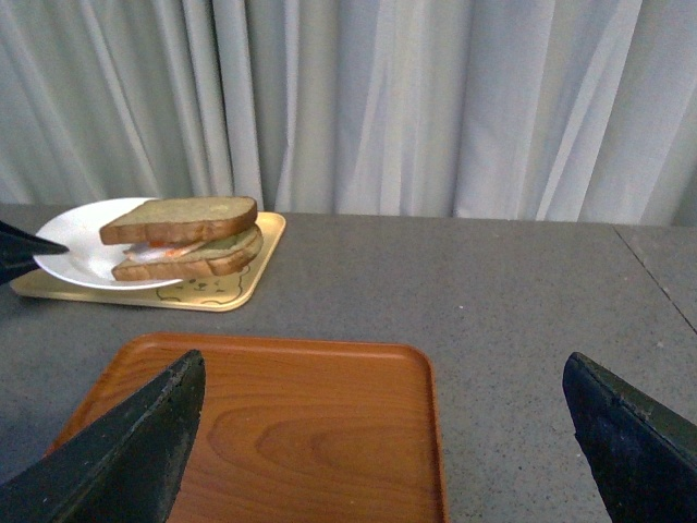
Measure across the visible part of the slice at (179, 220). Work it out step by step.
Real span ≈ 15.9 cm
Endpoints: (106, 223), (257, 217)
Span in the image = sqrt((257 - 106)^2 + (223 - 217)^2) = 151 px
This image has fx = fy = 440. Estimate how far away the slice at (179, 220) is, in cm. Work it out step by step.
Depth = focal length * real span / span in the image = 440 * 15.9 / 151 = 46.3 cm
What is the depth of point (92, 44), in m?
0.58
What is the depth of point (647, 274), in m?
0.55
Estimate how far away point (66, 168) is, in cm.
69.2
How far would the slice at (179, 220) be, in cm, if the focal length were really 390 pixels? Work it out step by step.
Depth = focal length * real span / span in the image = 390 * 15.9 / 151 = 41.1 cm
